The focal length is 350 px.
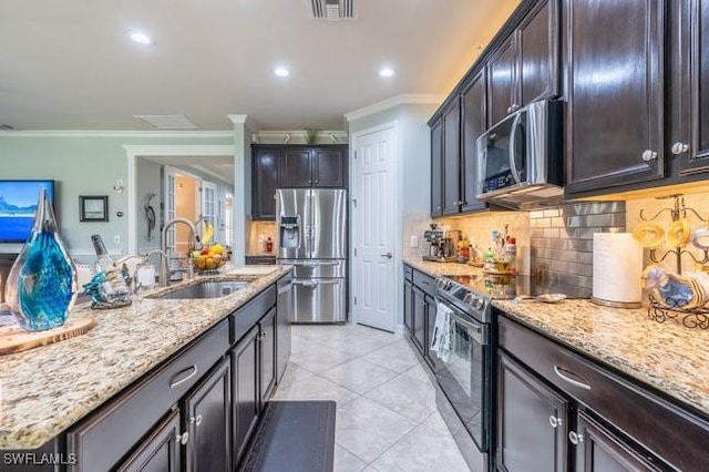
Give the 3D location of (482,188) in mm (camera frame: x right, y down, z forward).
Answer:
(844, -311, 2332)

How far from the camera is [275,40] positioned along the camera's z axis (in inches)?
113

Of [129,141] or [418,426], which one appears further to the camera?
[129,141]

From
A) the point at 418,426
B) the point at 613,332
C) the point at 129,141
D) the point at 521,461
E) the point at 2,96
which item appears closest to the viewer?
the point at 613,332

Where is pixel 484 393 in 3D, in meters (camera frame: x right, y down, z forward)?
(0.61, 0.74, 1.66)

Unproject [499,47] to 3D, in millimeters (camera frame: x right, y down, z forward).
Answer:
(924, -1207, 2260)

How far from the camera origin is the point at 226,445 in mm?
1439

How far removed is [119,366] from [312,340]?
10.7 feet

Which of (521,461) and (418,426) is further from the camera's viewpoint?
(418,426)

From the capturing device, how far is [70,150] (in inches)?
214

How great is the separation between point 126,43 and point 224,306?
9.02 ft

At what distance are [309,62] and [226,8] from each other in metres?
0.92

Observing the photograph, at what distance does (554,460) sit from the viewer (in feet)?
3.80

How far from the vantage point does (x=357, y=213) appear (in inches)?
181

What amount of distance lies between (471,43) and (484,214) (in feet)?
4.74

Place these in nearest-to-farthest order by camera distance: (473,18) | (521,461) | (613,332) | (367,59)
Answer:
1. (613,332)
2. (521,461)
3. (473,18)
4. (367,59)

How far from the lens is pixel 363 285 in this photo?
4.48 meters

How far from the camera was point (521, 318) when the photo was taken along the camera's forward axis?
4.42ft

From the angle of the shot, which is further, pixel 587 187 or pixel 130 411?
pixel 587 187

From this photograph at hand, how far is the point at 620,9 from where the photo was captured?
1.25 m

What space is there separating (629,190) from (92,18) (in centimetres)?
350

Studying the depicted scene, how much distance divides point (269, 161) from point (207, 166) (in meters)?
3.26

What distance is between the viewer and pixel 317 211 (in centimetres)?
464
